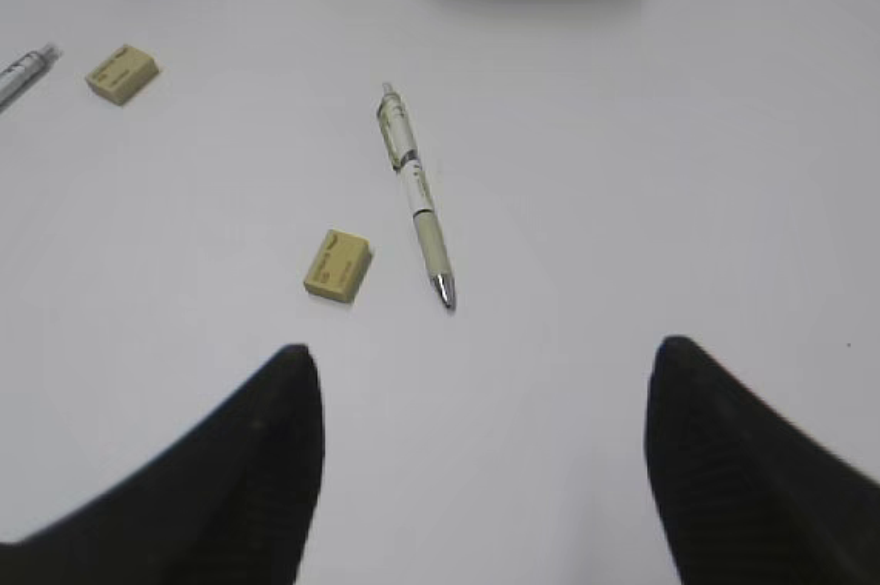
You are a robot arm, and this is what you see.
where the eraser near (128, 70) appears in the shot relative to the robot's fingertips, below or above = above
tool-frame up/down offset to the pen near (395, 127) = down by 0.042 m
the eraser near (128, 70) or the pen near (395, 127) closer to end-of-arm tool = pen
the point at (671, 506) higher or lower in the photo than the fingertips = lower
